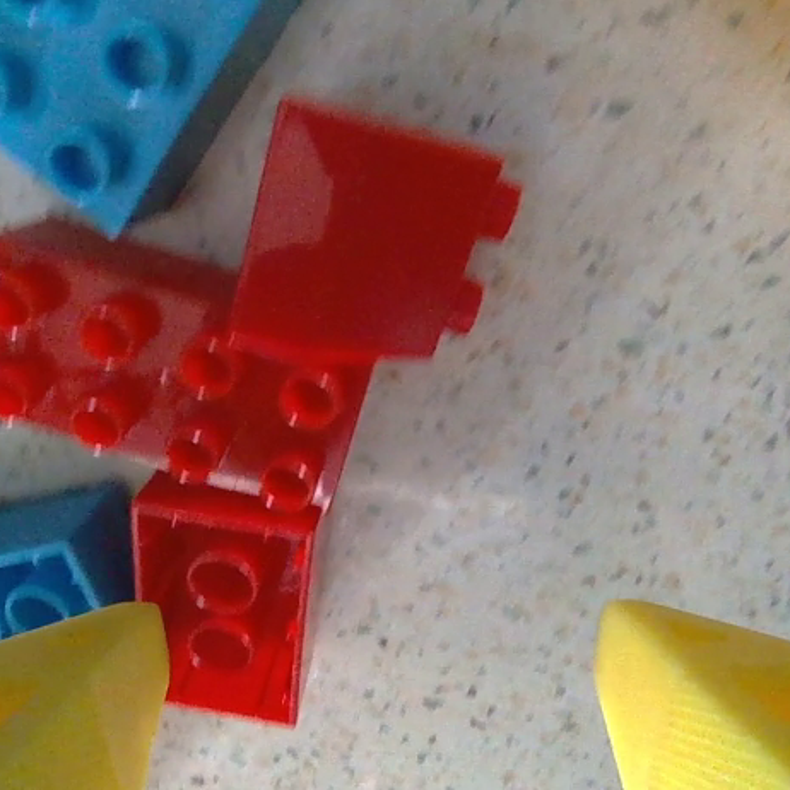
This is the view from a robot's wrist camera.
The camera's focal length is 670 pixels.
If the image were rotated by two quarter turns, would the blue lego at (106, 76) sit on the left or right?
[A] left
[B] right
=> B
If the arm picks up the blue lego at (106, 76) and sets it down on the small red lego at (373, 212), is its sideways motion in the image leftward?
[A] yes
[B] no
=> B
